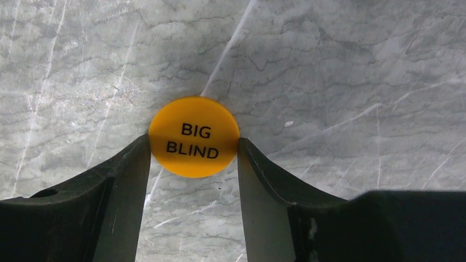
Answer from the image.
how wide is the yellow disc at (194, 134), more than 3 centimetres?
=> Yep
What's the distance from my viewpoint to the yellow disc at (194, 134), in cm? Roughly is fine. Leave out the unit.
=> 14
